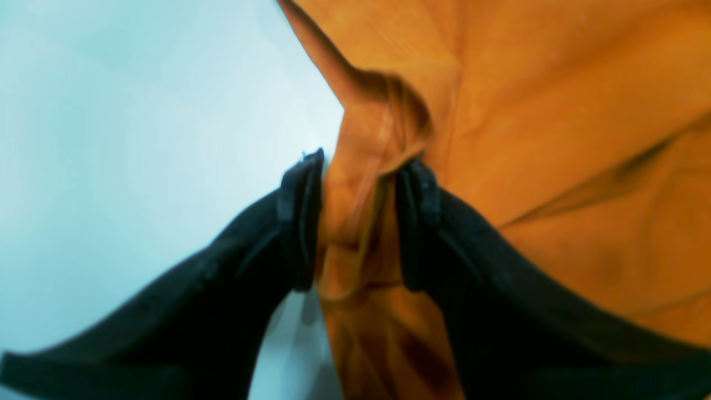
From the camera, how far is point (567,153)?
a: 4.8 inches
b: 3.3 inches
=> a: 4.8 inches
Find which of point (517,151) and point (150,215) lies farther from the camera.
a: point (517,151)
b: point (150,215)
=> b: point (150,215)
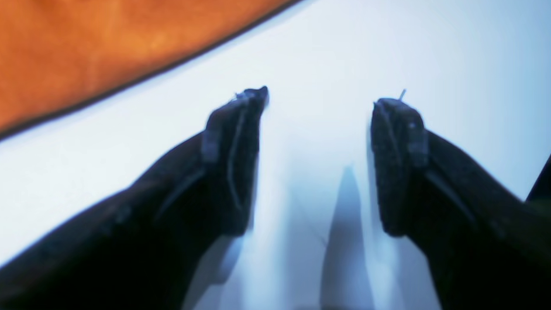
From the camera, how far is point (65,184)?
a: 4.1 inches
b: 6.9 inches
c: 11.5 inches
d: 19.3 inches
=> a: 4.1 inches
